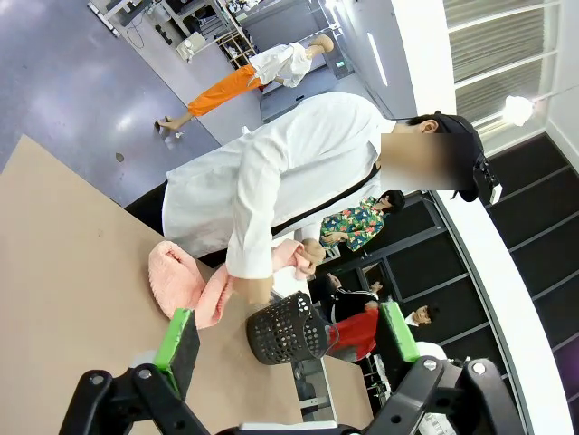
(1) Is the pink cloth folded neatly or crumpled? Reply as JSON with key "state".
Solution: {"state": "crumpled"}
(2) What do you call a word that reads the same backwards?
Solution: A word that reads the same backwards is called a palindrome.
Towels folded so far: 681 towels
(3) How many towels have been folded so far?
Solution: So far, 681 towels have been folded.
(4) Pixel (485, 344) or the towel at (185, 285), which one's closer? Answer in a sentence.
Solution: Comparing the towel at (185, 285) with pixel (485, 344), the nearer to the camera is the towel at (185, 285).
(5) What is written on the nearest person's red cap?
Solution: The nearest person's cap is black, not red.
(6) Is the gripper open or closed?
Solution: The gripper is open.
